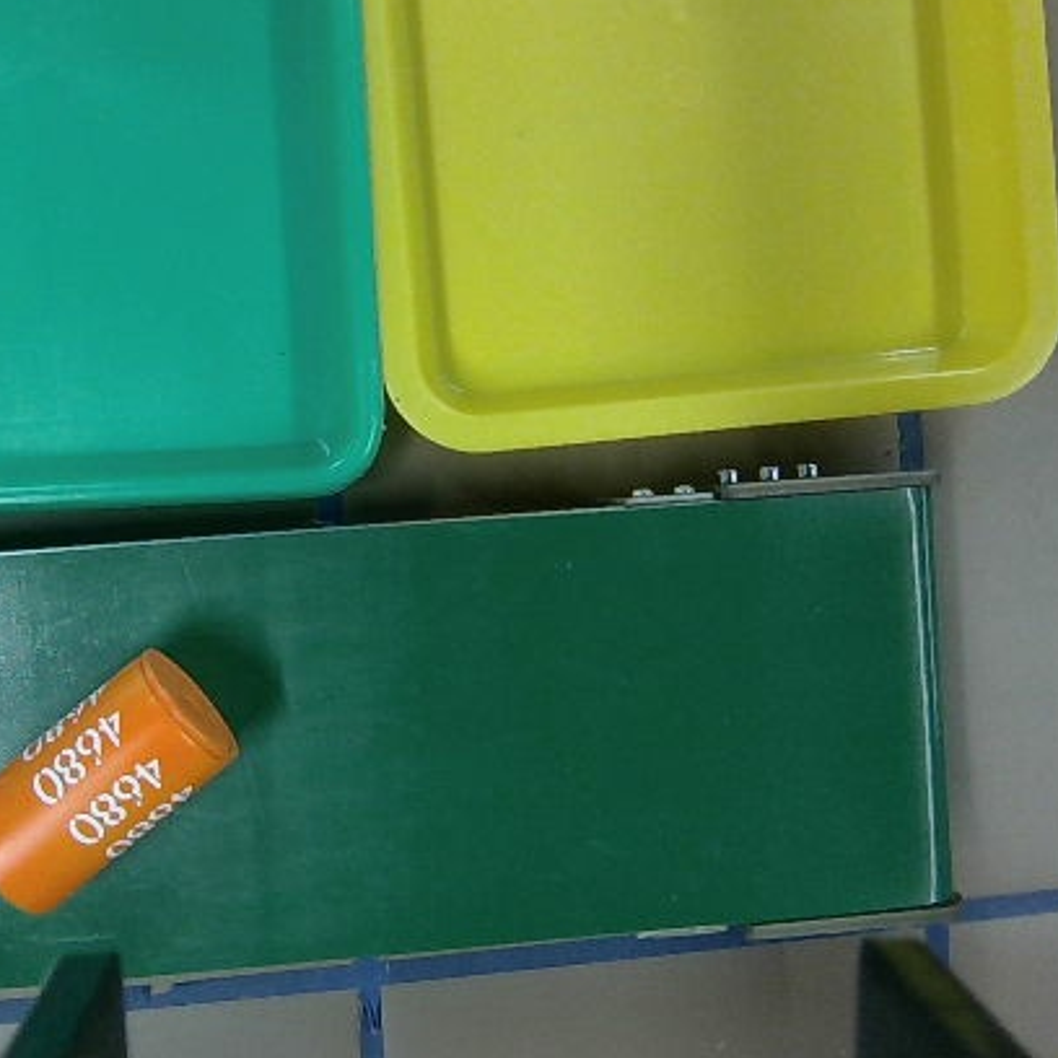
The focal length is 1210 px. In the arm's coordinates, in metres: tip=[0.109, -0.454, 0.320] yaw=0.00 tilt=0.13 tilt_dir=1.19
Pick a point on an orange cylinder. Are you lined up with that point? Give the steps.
Orange cylinder: at (133, 753)
Going straight down, the gripper lands at: (395, 719)
Gap right in the image ≈ -0.084 m
Gap up in the image ≈ -0.005 m
Image right, in the arm's axes = (cos(yaw), sin(yaw)) = (cos(0.00), sin(0.00)) = (1.000, 0.000)
Image up, in the arm's axes = (-sin(yaw), cos(yaw)) = (0.000, 1.000)
Move = gap right × image right + gap up × image up = -0.084 × (1.000, 0.000) + (-0.005) × (0.000, 1.000) = (-0.084, -0.005) m
New position = tip + move = (0.109, -0.454) + (-0.084, -0.005) = (0.025, -0.459) m
Length of the move = √((-0.084)² + (-0.005)²) = 0.084 m
Lined up (within 0.02 m)? 0.084 ≥ 0.02, so no
